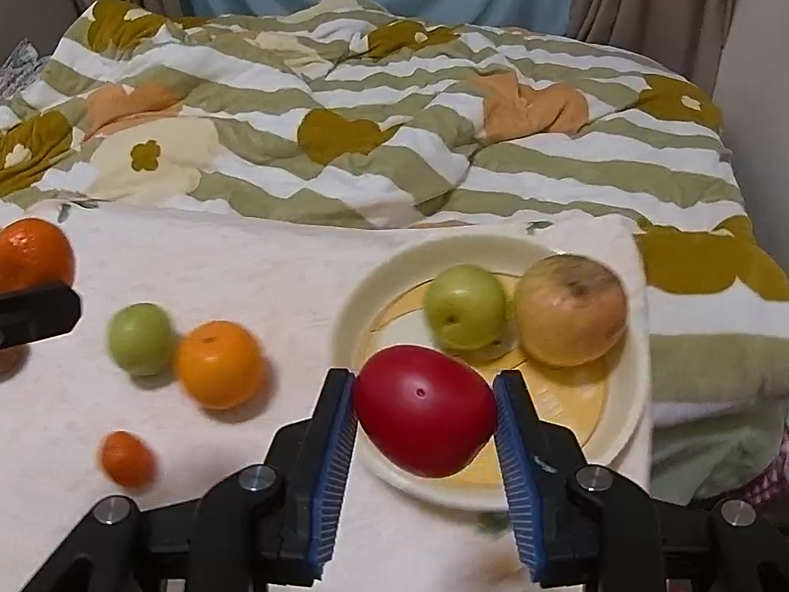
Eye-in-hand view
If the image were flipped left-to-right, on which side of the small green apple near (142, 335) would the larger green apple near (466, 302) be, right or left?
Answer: left
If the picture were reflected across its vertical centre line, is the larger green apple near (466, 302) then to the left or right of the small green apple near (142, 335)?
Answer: left
